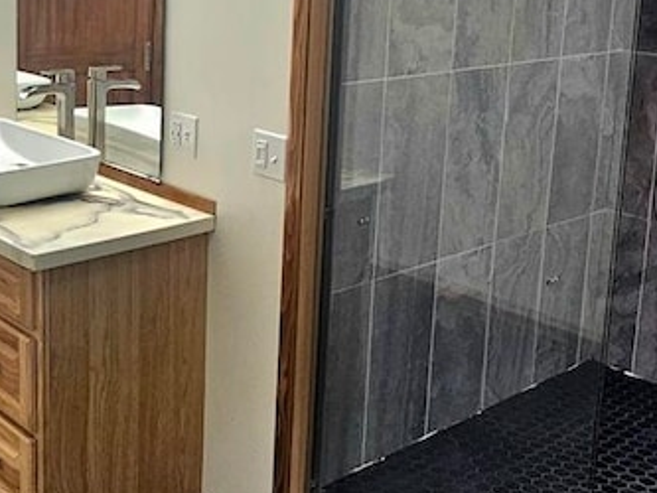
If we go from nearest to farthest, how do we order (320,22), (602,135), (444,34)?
1. (320,22)
2. (444,34)
3. (602,135)

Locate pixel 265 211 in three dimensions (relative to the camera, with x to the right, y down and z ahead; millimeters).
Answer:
(-154, -84, 2677)

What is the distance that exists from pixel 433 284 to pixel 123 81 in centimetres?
108

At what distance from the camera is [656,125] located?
12.9ft

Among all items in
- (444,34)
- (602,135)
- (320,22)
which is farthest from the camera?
(602,135)

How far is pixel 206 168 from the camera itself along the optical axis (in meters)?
2.81

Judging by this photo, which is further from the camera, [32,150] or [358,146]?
[32,150]

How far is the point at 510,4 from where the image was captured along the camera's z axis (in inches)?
127

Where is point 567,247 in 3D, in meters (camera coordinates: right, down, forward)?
(0.76, 0.00, 3.63)

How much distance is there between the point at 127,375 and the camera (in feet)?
9.01

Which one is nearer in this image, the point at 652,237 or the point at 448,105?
the point at 448,105

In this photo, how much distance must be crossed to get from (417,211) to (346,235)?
1.29ft

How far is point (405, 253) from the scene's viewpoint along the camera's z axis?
314 cm

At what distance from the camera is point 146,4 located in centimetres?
290

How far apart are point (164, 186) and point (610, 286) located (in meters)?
1.80

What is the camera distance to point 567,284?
3.65 metres

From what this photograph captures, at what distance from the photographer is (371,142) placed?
2850 mm

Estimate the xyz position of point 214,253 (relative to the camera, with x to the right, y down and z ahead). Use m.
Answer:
(-0.30, 0.02, 2.84)

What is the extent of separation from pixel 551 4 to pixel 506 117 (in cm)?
37

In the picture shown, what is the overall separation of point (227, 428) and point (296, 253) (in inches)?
23.3

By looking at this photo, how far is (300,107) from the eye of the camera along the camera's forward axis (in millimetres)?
2509

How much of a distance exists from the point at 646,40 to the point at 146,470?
227 cm

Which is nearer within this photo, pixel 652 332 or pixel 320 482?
pixel 320 482
